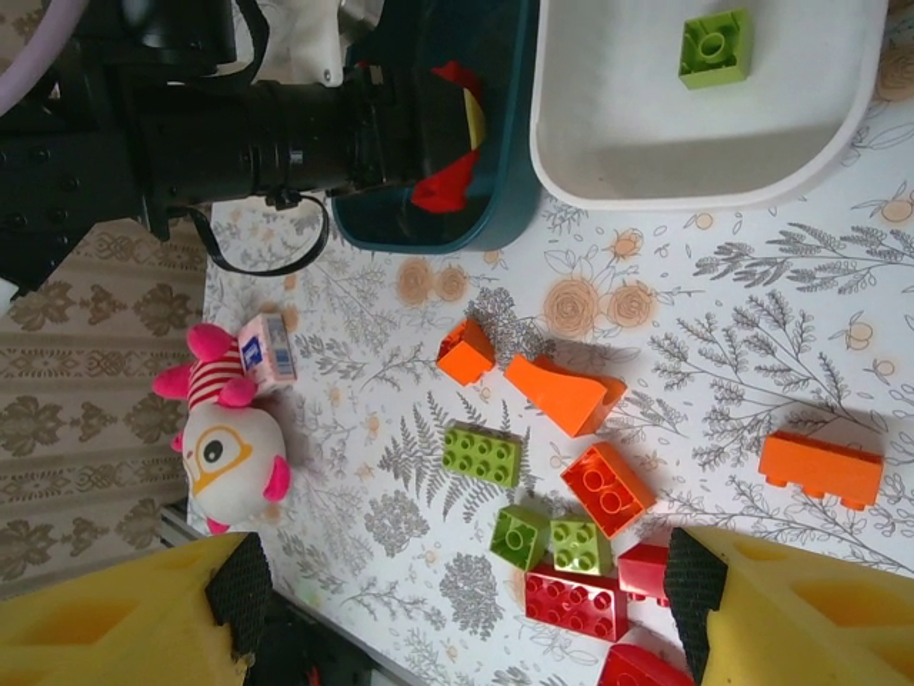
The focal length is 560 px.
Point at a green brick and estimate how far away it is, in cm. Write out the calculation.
Pixel: (487, 458)
Edge pixels: (476, 478), (486, 436)
Size in pixels = sqrt((486 - 476)^2 + (478 - 436)^2) = 43 px
Physical size: about 3.1 cm
Depth = focal length * physical size / size in pixels = 560 * 3.1 / 43 = 40.4 cm
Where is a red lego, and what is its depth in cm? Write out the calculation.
Pixel: (581, 603)
Edge pixels: (526, 591), (625, 613)
Size in pixels = sqrt((625 - 526)^2 + (613 - 591)^2) = 101 px
Physical size: about 6.3 cm
Depth = focal length * physical size / size in pixels = 560 * 6.3 / 101 = 34.9 cm
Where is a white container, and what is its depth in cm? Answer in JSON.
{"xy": [623, 139], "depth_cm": 34.9}
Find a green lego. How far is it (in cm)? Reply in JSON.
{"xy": [716, 57], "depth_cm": 29.6}
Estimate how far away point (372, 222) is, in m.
0.44
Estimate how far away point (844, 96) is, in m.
0.28
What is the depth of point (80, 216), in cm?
22.1
